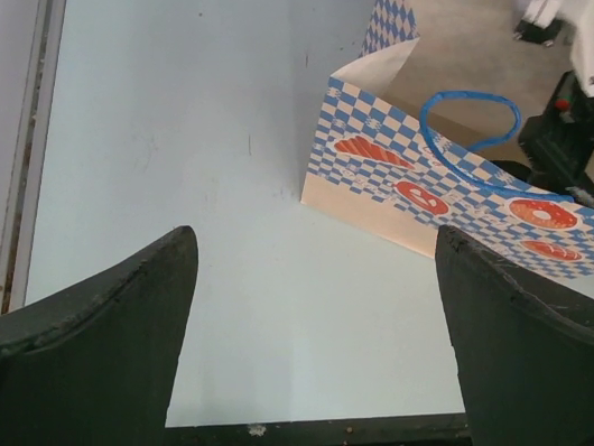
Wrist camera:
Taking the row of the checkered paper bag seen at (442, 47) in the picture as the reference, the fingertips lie below it.
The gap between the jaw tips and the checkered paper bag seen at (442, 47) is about 0.347 m.
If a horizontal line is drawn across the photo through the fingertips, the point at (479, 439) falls below it.
